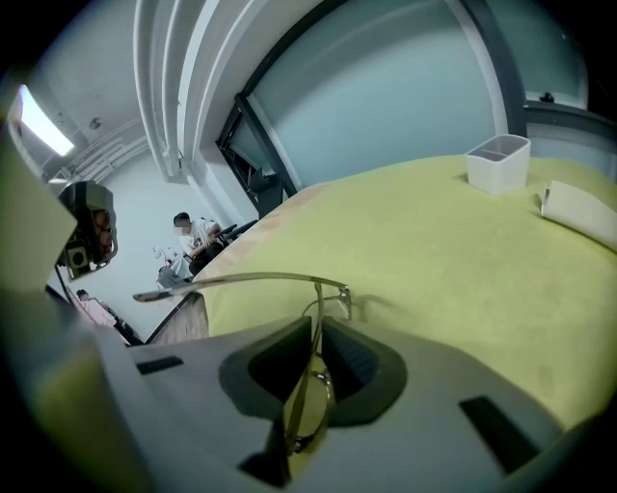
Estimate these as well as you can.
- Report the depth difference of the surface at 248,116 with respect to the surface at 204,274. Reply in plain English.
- Roughly 0.540 meters farther from the camera.
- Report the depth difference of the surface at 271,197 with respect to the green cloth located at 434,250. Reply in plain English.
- Roughly 0.998 meters farther from the camera.
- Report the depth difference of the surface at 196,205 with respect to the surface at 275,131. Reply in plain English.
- Roughly 0.976 meters farther from the camera.
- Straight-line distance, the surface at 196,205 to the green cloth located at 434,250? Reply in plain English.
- ~2.925 meters
